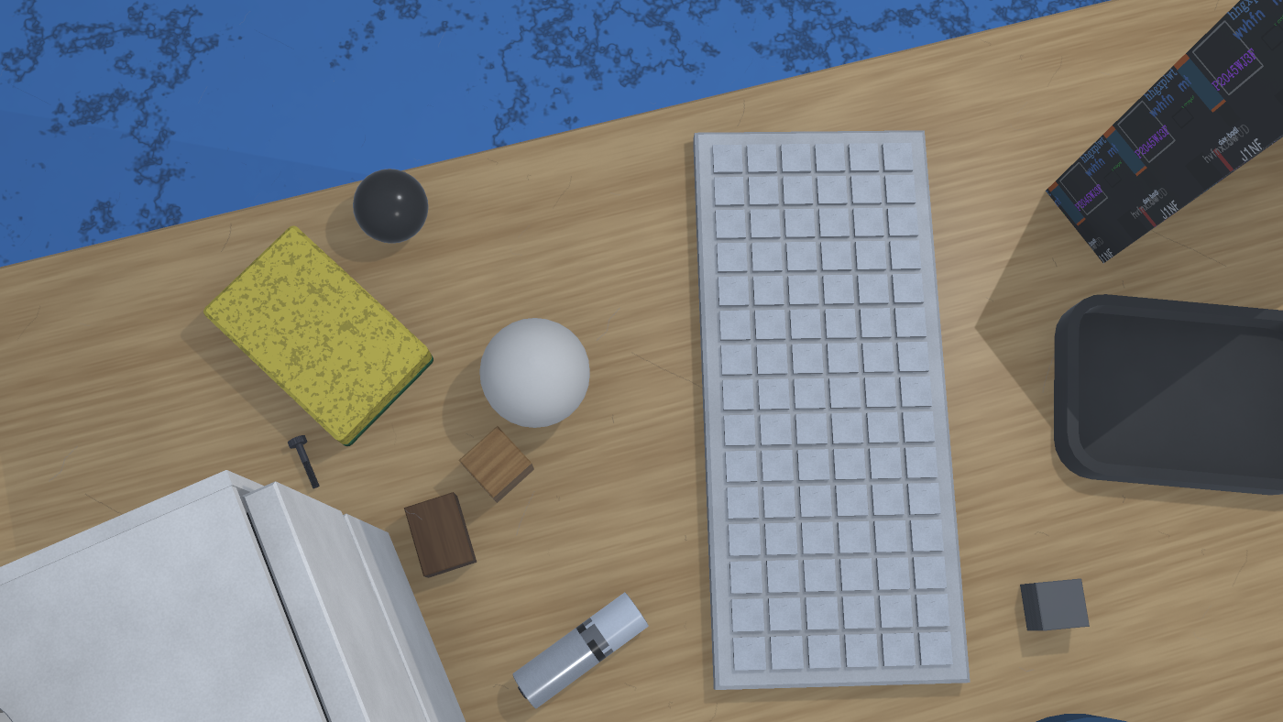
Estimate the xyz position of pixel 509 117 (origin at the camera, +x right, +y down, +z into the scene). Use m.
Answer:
(-0.172, -0.315, 1.550)

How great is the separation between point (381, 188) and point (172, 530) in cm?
27.8

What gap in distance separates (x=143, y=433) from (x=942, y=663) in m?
0.432

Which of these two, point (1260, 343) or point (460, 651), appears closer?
point (460, 651)

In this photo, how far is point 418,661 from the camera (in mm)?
535

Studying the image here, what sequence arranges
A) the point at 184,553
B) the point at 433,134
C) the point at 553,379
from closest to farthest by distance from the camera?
the point at 184,553, the point at 553,379, the point at 433,134

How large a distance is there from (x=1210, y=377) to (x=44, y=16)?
148.6 cm

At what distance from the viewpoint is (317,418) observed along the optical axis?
2.013 feet

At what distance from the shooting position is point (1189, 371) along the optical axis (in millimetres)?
658

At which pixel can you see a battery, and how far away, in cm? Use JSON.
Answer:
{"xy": [579, 650], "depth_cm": 59.6}

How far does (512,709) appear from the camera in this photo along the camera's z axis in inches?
23.98

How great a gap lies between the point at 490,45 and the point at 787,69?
1.287 feet

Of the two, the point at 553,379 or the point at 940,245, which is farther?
the point at 940,245

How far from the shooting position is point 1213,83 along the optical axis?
514 mm

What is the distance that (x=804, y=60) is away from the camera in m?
1.582

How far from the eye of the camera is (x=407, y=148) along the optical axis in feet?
5.037

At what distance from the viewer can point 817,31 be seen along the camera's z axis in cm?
159.2

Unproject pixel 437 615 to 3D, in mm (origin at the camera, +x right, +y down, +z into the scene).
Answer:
(-105, 131, 618)
